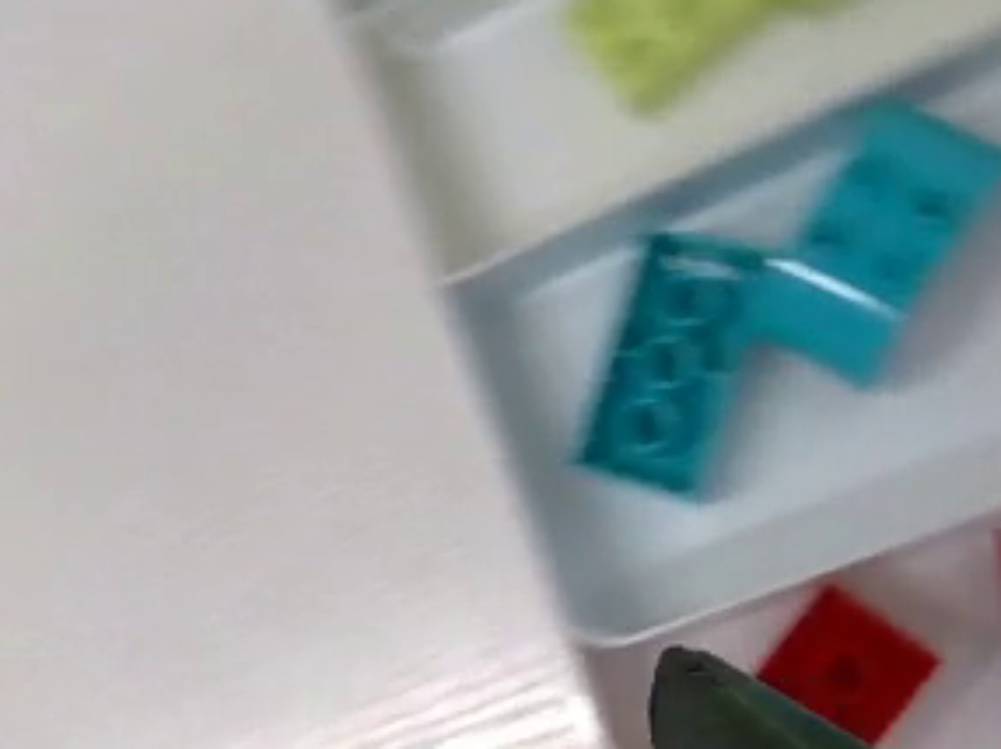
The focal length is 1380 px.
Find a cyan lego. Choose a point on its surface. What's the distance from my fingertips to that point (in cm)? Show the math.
Where the fingertips would meet: at (252, 681), depth: about 14.9 cm
Cyan lego: at (841, 295), depth: about 31.2 cm
Ahead = object depth - fingertip depth = 31.2 - 14.9 = 16.3 cm
Right of the fingertips: about 12.8 cm
Down from the fingertips: about -6.7 cm
Total distance = sqrt(ahead^2 + right^2 + down^2) = sqrt(16.3^2 + 12.8^2 + (-6.7)^2) = 21.8 cm
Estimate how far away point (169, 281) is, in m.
0.429
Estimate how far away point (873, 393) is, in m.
0.342
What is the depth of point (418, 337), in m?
0.394
